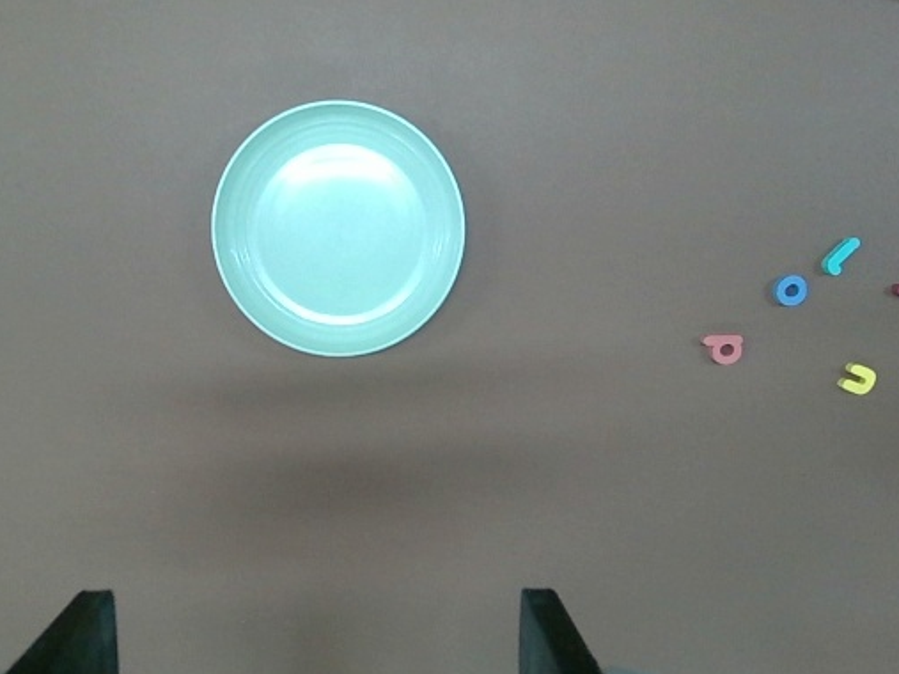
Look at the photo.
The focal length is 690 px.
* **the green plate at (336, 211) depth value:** 55.1 centimeters
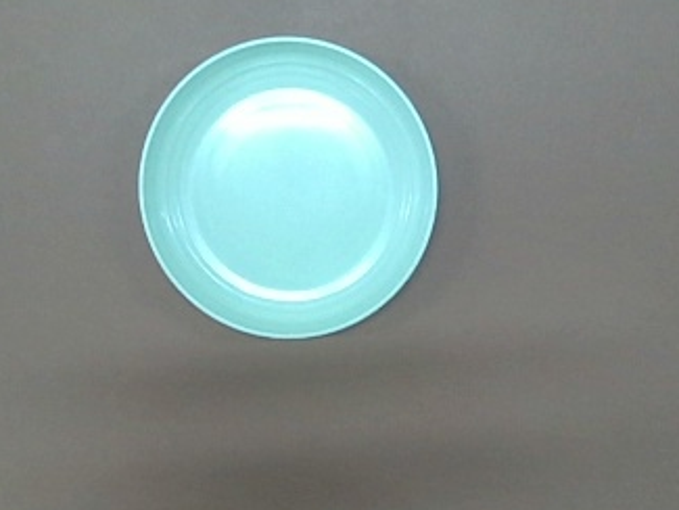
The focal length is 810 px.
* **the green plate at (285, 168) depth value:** 55.1 centimeters
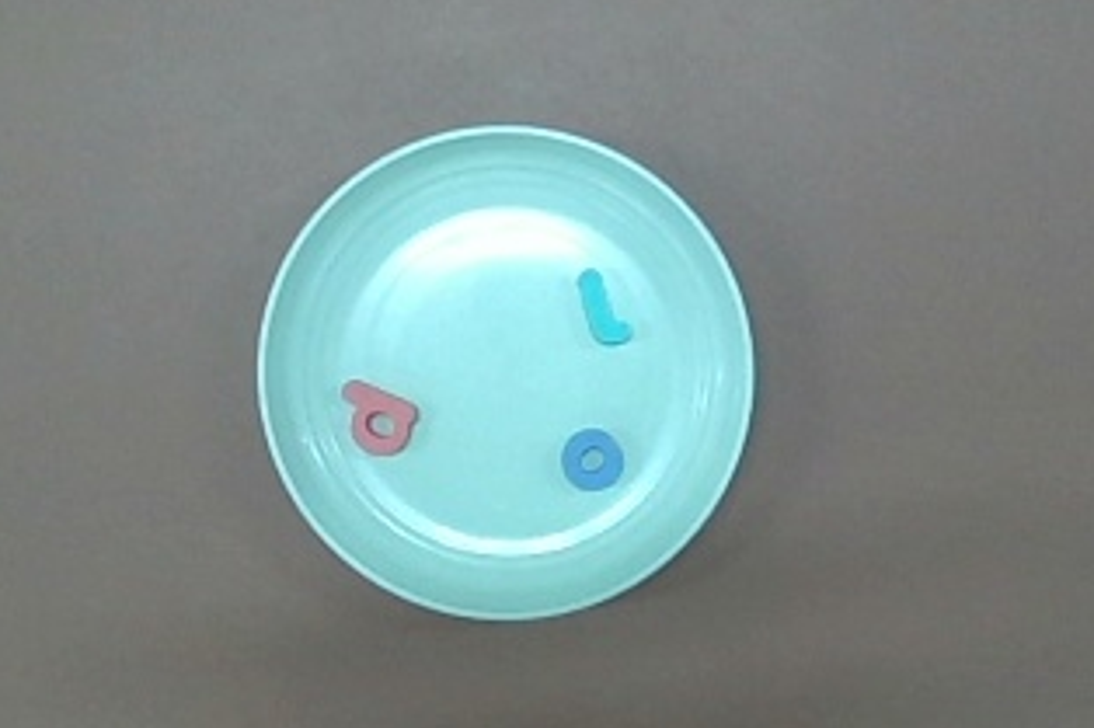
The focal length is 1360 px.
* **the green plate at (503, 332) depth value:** 55.5 centimeters
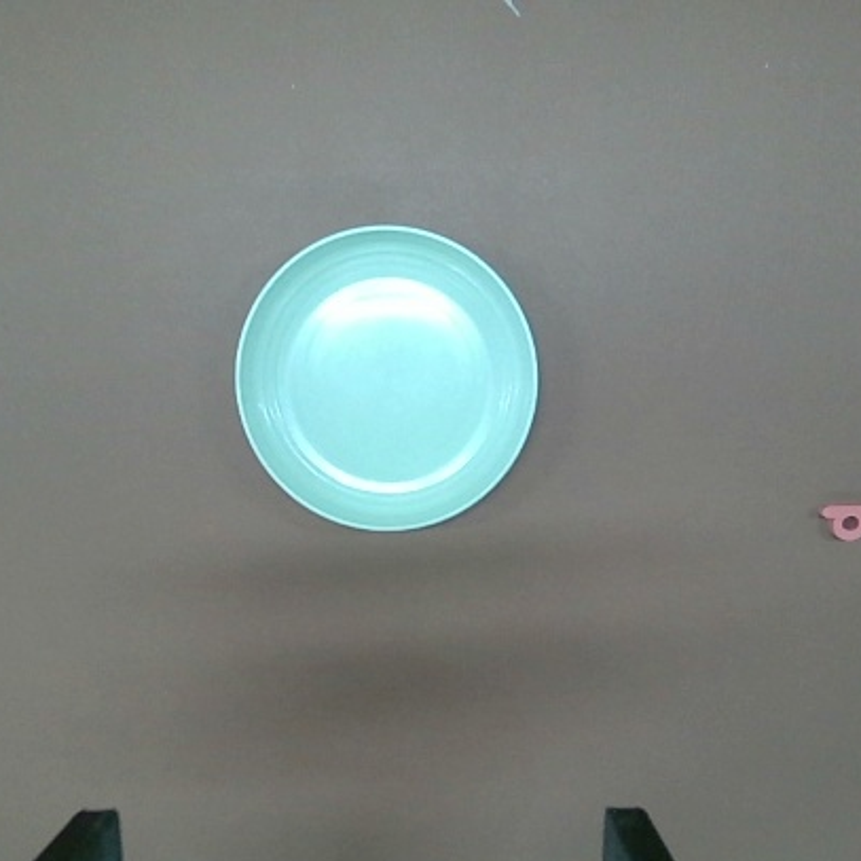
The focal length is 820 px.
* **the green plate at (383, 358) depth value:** 55.1 centimeters
